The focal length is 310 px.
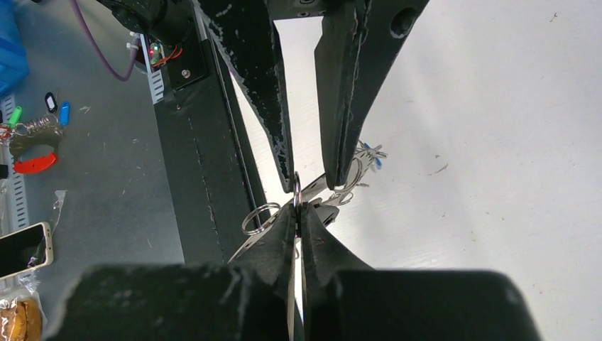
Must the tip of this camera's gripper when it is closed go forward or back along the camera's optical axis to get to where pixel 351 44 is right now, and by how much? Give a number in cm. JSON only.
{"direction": "back", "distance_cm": 5.5}

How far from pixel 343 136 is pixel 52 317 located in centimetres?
68.4

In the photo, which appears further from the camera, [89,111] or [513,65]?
[89,111]

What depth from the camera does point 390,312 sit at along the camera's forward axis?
1.19 inches

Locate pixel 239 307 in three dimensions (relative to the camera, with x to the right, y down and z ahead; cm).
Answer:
(-0.6, 1.4, 3.1)

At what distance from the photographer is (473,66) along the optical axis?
1.232ft

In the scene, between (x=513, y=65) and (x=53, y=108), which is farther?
(x=53, y=108)

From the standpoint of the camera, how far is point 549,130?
344 mm

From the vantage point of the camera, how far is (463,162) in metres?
0.368

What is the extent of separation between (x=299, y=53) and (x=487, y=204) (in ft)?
1.044

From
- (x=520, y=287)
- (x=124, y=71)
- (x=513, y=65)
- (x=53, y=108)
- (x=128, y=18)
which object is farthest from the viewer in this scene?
(x=53, y=108)

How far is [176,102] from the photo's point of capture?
50.4cm

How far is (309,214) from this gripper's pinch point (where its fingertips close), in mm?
25

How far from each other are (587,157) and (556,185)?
4.2 cm

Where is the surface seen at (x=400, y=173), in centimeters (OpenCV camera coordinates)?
(12.5, 0.1, 38.8)

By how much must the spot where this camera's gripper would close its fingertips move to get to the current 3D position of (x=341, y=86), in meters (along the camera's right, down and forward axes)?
(0.015, -0.048, -0.042)

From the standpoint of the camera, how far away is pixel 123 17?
1.417ft

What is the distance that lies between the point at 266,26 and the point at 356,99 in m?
0.041

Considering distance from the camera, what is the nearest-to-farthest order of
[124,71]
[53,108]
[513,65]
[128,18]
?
[513,65], [128,18], [124,71], [53,108]

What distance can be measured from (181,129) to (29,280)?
1.266 feet

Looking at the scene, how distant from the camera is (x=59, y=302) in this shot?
543 millimetres

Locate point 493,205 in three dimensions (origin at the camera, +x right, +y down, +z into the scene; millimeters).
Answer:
(223, 38, 354)

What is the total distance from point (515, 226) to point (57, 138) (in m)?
0.761

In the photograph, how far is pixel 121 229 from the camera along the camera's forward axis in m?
0.517

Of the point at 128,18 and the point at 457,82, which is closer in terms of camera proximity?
the point at 457,82

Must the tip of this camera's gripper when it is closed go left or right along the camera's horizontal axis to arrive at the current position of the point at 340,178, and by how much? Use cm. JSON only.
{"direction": "right", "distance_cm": 1.9}

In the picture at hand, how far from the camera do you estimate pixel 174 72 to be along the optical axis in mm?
506
